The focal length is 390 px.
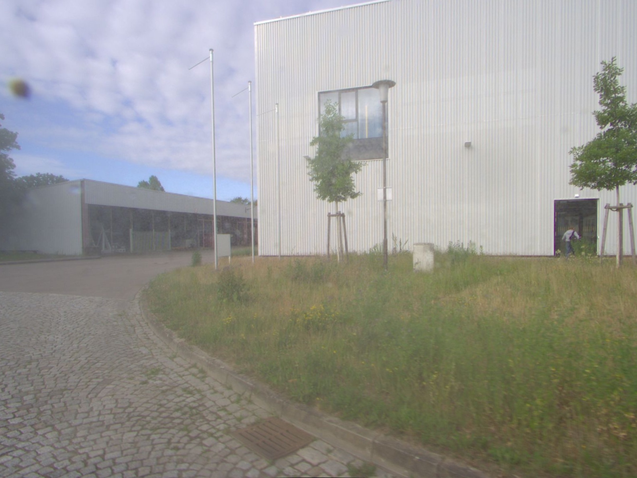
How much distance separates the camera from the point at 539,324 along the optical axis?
229 inches

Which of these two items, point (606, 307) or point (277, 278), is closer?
point (606, 307)

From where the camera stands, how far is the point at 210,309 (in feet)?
24.0

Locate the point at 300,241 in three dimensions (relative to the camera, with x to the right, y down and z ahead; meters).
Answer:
(-1.15, 0.13, 24.52)

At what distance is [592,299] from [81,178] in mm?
32393

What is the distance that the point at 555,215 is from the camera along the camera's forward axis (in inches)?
810

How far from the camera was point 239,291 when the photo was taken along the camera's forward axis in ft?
25.3

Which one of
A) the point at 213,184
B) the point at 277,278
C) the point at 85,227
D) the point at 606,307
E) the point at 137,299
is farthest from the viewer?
the point at 85,227

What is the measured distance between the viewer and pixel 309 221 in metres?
24.4

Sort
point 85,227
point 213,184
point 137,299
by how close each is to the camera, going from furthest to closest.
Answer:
point 85,227, point 213,184, point 137,299

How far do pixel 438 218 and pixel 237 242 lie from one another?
3901cm

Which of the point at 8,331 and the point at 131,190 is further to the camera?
the point at 131,190

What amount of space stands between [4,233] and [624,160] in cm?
4042

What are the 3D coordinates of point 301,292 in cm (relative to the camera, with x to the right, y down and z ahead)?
(-39, 115, 878)

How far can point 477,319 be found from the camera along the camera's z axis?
6.13 metres

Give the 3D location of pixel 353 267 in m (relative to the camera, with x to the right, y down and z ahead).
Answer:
(1.10, 0.86, 12.30)

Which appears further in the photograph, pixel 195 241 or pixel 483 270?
pixel 195 241

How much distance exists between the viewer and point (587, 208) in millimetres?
23229

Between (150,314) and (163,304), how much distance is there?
872 mm

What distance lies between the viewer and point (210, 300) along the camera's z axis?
8.49m

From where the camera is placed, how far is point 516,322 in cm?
590

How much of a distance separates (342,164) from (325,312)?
857cm

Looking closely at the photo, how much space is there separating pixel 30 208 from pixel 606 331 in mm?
37364
